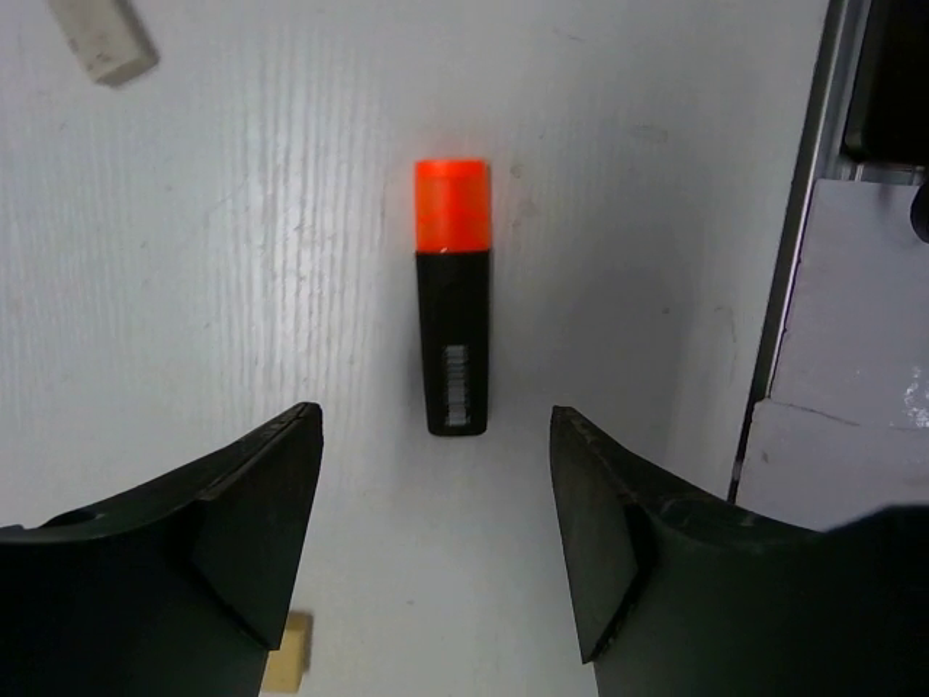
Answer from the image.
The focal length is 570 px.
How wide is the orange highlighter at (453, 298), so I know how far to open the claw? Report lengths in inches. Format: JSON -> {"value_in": 1.0}
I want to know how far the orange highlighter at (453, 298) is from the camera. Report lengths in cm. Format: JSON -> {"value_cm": 20.9}
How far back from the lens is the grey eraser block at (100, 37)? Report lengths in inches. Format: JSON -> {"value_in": 7.5}
